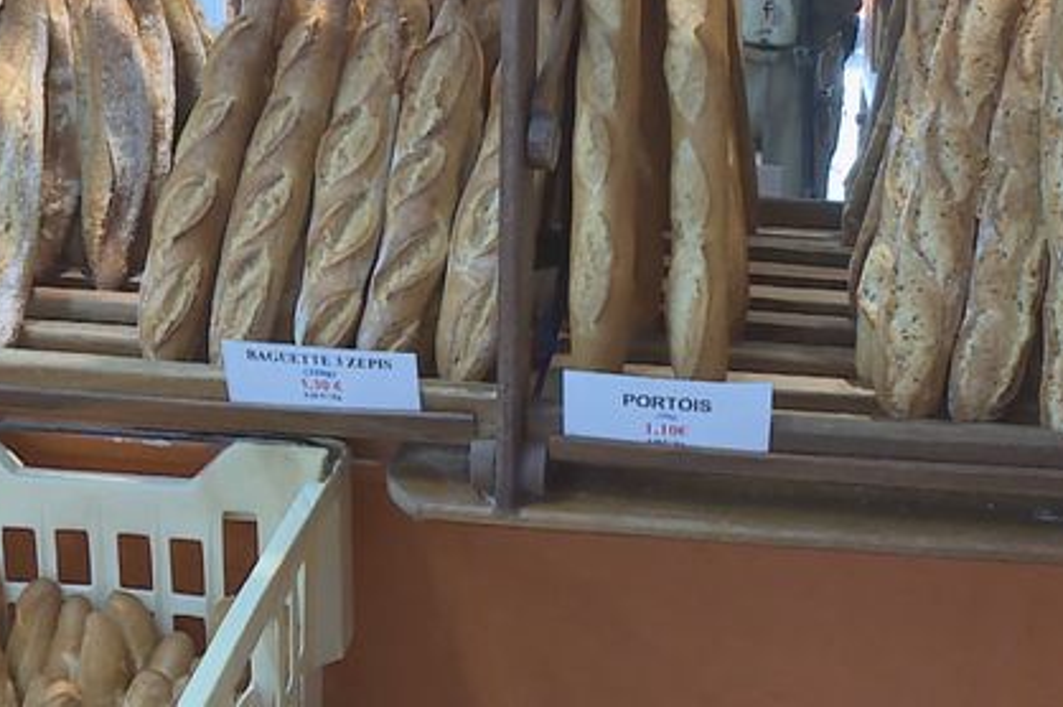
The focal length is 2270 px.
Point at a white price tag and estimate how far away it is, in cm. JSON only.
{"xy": [667, 410], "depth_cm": 203.7}
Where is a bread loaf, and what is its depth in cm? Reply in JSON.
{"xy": [606, 52], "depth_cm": 204.6}
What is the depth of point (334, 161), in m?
2.173
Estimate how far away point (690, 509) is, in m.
2.092
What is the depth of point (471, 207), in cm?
212.7
